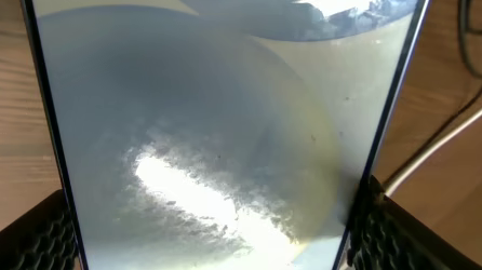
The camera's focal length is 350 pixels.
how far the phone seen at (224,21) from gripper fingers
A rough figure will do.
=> 2 in in a straight line.
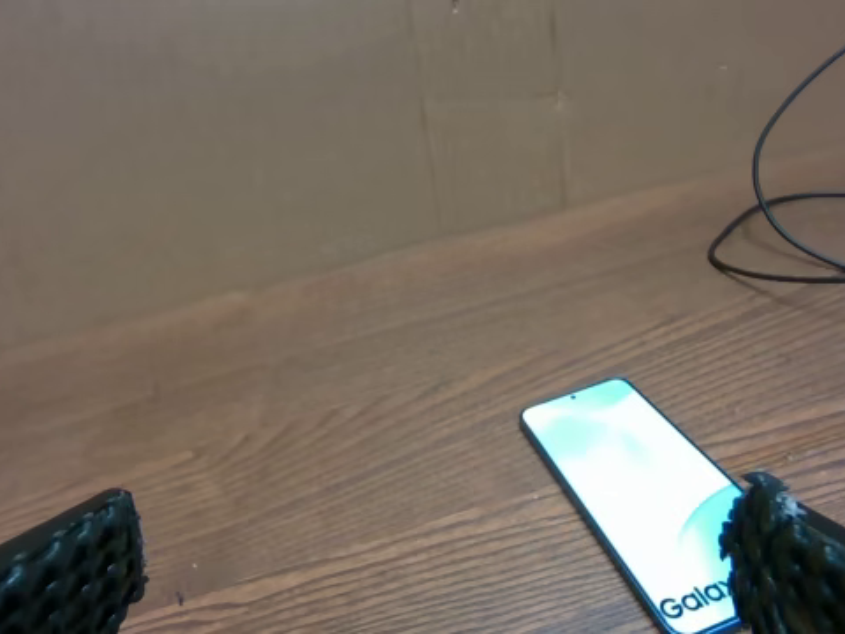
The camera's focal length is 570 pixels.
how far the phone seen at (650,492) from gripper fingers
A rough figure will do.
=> 9 in in a straight line.
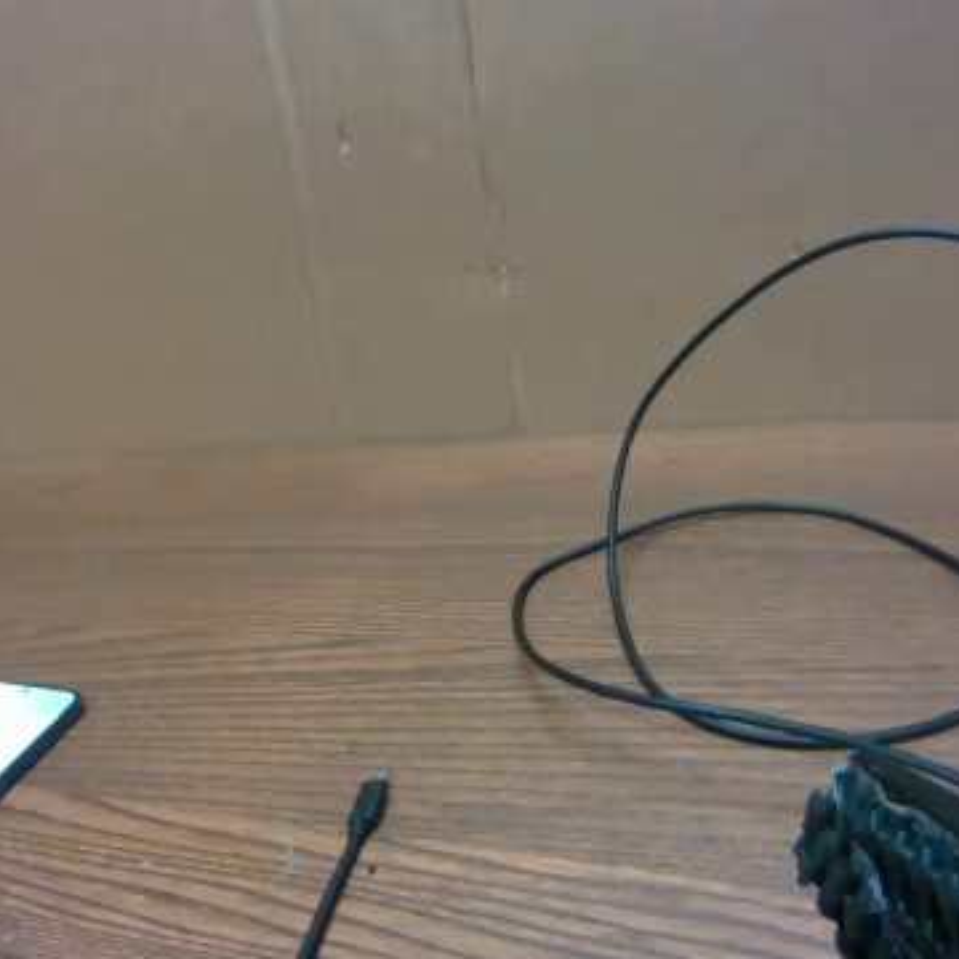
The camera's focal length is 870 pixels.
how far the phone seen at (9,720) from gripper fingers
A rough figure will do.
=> 16 in in a straight line.
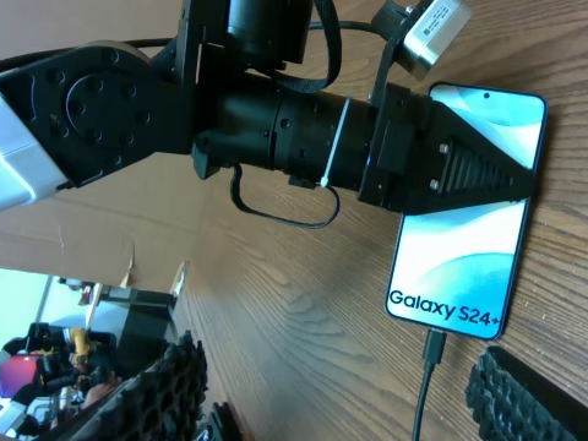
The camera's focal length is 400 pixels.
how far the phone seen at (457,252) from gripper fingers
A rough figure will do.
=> 7 in in a straight line.
